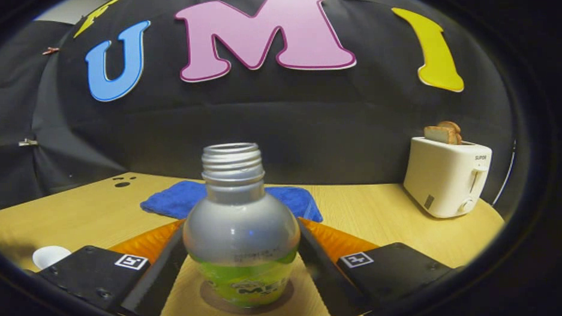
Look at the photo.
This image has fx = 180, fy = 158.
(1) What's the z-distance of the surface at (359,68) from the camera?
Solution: About 12.2in from the camera.
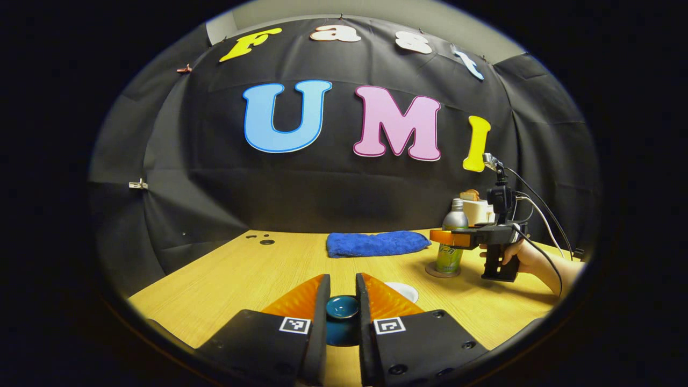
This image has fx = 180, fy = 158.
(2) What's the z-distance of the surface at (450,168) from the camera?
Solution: About 26.6in from the camera.
